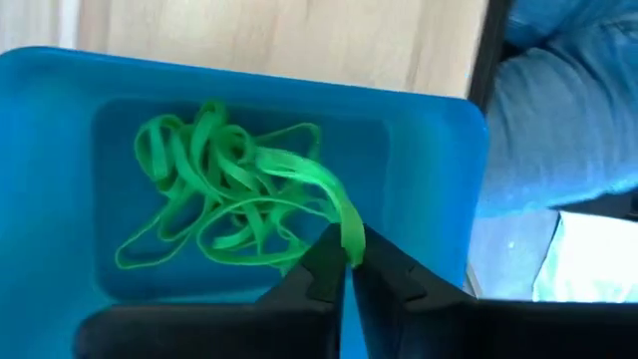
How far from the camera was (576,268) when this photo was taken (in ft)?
5.24

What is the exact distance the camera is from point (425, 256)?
18.6 cm

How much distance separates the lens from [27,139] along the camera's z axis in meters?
0.11

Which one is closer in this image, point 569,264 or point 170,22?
point 170,22

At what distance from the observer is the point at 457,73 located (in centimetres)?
22.1

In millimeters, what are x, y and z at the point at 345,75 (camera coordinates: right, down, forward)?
(15, -64, 193)

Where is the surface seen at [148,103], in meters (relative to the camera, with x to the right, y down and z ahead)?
(-0.085, -0.039, 0.158)

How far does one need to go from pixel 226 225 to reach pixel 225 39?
0.10 meters

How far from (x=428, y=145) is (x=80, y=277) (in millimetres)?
196

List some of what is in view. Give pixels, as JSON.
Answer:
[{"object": "green rubber band", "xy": [324, 191]}]

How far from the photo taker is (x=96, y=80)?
0.432 feet

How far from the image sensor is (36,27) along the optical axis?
5.47 inches

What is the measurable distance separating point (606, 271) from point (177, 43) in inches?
88.44

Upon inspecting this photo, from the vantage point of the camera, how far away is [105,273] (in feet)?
0.54

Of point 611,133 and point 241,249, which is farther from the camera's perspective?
point 611,133

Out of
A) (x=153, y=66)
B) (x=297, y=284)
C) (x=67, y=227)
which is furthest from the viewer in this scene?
(x=67, y=227)

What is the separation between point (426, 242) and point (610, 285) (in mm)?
2198

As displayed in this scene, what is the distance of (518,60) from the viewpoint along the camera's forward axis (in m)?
0.43
